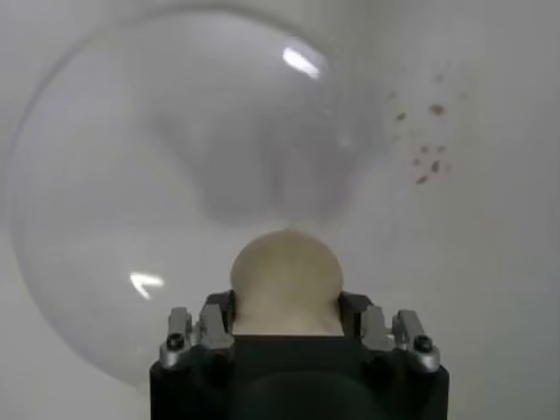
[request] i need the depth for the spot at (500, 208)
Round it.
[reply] Looks like 38 centimeters.
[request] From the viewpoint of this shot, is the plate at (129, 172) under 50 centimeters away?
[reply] Yes.
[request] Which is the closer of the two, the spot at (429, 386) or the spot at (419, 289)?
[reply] I'd say the spot at (429, 386).
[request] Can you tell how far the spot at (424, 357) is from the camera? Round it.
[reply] Roughly 14 centimeters from the viewpoint.
